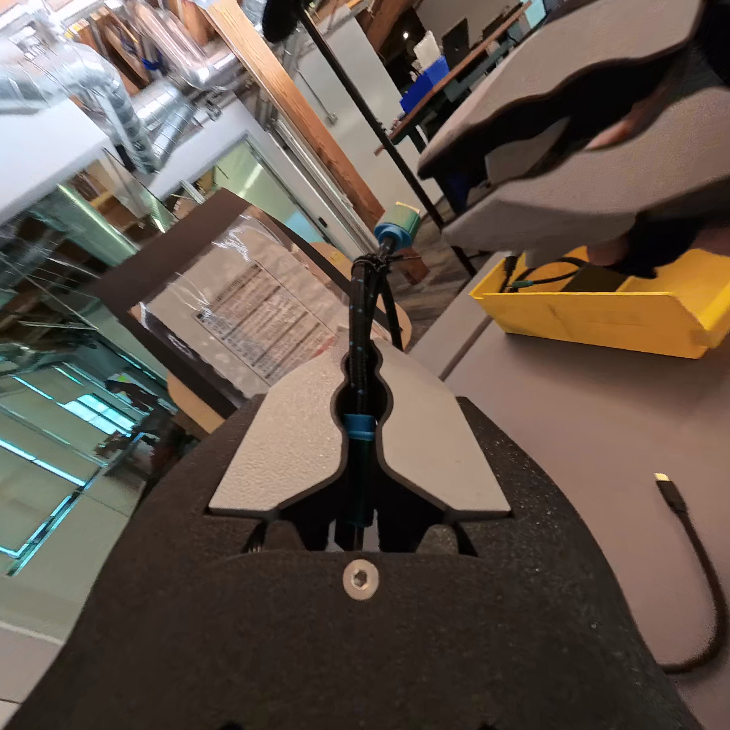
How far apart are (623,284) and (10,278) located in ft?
15.955

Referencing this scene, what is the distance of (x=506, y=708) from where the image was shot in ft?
0.124

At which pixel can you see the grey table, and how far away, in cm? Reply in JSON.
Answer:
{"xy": [553, 434], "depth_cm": 36.5}

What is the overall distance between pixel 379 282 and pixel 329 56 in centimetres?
216.4

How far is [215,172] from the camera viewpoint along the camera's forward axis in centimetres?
394.2

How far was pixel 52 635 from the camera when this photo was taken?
7.688 feet

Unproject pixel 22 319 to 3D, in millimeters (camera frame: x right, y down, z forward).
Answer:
(-5023, -661, 4493)

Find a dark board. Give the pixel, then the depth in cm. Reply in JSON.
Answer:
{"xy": [171, 255], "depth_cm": 47.4}

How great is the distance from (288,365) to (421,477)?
418 millimetres

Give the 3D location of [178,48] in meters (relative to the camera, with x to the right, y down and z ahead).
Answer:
(-1.442, -2.445, 2.363)

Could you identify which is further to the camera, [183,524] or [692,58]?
[692,58]

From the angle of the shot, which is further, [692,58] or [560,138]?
[560,138]

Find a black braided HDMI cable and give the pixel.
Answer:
[361, 311]

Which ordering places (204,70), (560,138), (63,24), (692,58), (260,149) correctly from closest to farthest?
(692,58)
(560,138)
(63,24)
(204,70)
(260,149)

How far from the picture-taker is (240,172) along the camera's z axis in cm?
393.8

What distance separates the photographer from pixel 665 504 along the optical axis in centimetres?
25.9

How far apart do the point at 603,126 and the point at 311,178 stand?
5.199 m

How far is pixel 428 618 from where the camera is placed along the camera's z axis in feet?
0.148

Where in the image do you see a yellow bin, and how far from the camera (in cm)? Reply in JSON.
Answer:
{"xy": [592, 316], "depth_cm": 36.8}

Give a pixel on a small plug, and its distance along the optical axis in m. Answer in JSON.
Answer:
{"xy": [672, 496], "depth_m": 0.252}

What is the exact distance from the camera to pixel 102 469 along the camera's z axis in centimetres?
471.8

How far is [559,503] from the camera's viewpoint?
2.58 inches
